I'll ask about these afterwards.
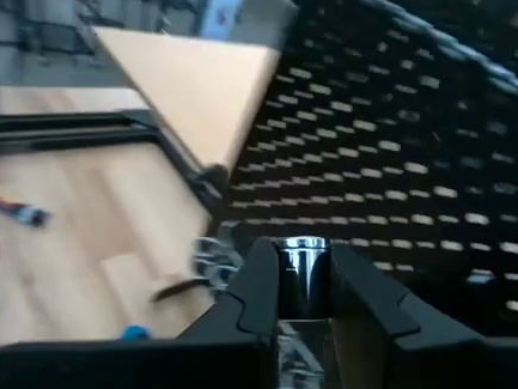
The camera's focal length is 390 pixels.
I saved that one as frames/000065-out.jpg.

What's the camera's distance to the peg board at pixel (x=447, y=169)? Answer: 24.6 centimeters.
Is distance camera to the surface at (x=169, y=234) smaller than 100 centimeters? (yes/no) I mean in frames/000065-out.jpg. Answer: Yes.
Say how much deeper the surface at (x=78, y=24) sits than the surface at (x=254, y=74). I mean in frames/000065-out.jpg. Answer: 135.7 centimeters.
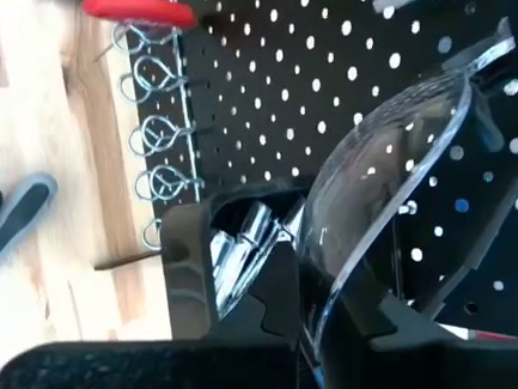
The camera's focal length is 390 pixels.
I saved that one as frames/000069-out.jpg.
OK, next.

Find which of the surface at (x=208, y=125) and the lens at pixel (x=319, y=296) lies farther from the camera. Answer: The surface at (x=208, y=125).
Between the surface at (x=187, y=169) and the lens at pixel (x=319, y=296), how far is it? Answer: 25.9 centimeters.
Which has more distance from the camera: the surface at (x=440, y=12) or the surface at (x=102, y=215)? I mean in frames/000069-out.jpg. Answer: The surface at (x=102, y=215).
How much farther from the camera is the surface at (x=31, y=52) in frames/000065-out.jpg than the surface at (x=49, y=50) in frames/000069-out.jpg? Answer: 190.8 centimeters.
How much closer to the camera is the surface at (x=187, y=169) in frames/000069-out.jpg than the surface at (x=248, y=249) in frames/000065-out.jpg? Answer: 8.0 centimeters.
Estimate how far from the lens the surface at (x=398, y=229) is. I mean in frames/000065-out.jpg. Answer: 27.9 centimeters.
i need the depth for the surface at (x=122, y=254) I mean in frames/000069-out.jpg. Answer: 39.1 centimeters.
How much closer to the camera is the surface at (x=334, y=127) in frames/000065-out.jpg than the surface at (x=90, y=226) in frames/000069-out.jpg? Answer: 6.6 centimeters.
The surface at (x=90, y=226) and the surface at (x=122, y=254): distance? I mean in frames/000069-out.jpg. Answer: 4.3 centimeters.
